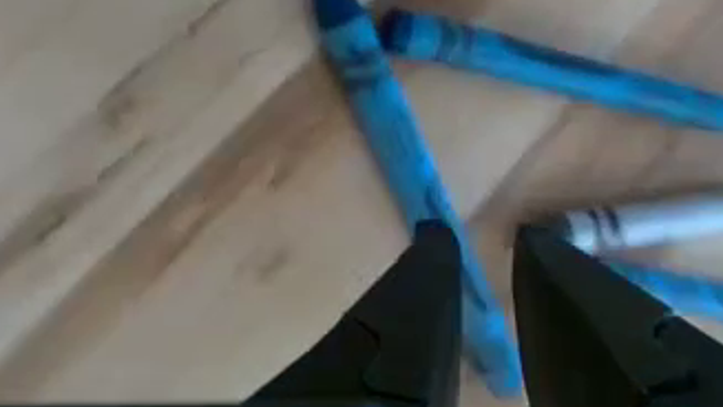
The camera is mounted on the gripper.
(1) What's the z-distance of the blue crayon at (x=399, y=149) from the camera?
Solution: 13.3 cm
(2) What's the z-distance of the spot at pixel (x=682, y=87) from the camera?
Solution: 15.1 cm
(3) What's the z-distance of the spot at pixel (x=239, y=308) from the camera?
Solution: 13.1 cm
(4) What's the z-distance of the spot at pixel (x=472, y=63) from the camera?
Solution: 13.5 cm
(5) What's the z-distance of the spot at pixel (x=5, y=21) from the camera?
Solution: 11.3 cm
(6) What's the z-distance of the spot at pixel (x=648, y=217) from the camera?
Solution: 14.9 cm
